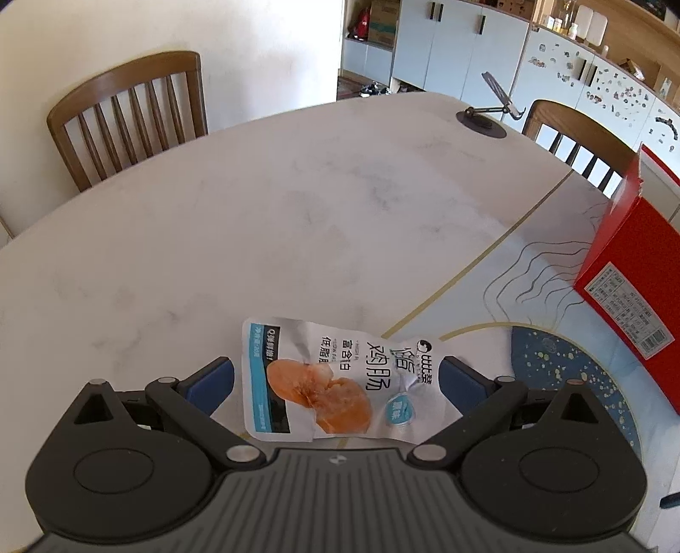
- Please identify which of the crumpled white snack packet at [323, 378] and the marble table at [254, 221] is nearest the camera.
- The crumpled white snack packet.
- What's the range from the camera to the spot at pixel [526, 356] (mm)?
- 183 millimetres.
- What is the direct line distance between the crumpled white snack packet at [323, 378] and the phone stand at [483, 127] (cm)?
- 42.3 centimetres.
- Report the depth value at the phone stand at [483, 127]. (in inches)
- 15.3 inches.
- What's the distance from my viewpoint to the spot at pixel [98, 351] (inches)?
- 6.4 inches.
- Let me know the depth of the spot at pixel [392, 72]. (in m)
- 2.110 metres.
